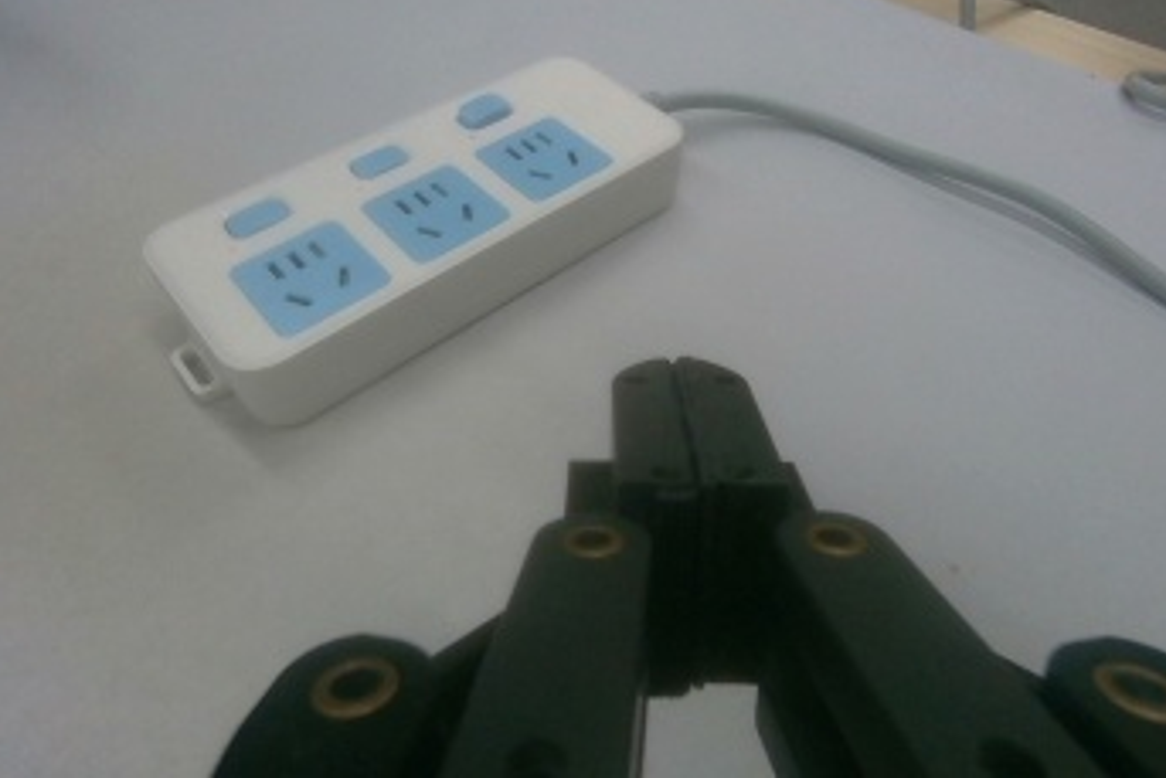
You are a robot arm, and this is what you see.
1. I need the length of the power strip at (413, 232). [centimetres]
17.8 cm
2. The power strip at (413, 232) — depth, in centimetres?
22.0 cm
